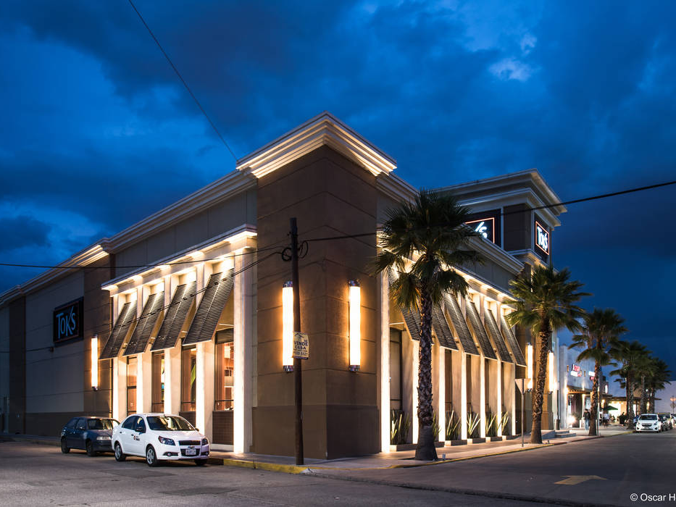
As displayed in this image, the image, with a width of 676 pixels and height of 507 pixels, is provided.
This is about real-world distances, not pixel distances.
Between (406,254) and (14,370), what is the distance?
37561 millimetres

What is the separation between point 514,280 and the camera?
1579 inches

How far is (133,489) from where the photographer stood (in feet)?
45.5

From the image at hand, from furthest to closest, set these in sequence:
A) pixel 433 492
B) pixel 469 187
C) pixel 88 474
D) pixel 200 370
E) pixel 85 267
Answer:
pixel 469 187, pixel 85 267, pixel 200 370, pixel 88 474, pixel 433 492

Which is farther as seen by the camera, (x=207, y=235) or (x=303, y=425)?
(x=207, y=235)

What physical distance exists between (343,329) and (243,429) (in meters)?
5.34

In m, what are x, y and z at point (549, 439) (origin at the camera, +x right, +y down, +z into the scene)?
(12.56, 11.03, 36.87)

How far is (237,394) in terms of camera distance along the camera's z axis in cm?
2292

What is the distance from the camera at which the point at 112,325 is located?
3410 cm

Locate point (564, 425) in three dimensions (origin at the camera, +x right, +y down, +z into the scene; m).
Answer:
(17.20, 13.09, 47.25)

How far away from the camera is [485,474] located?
55.3ft

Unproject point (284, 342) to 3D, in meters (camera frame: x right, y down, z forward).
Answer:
(-1.89, 3.15, 21.94)

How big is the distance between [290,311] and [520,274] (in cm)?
2399

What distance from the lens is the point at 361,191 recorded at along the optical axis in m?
23.9

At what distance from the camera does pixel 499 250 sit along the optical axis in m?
37.1

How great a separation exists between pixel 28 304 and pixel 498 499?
42.7 meters

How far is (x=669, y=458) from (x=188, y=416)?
63.7ft

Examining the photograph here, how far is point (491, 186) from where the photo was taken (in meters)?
44.2

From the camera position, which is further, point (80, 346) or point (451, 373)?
point (80, 346)

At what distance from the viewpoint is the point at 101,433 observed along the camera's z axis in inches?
933

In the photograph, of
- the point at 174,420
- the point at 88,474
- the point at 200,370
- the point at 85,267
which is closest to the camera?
the point at 88,474

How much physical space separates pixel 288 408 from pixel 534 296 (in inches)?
664

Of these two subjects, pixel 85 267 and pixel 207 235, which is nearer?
pixel 207 235
